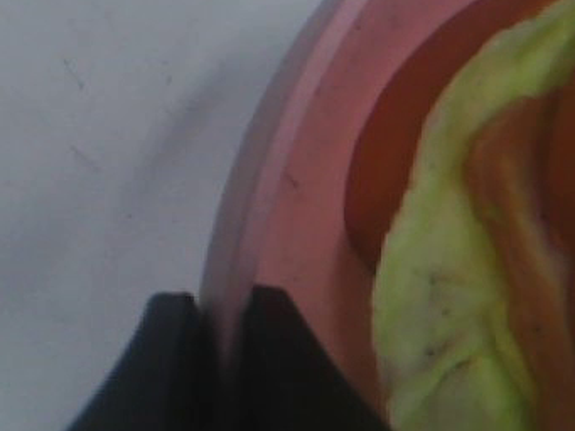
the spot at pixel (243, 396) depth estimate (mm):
102
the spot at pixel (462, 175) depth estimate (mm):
132
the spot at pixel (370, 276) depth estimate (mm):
141
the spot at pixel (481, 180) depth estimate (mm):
131
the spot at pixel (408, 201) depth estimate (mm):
130
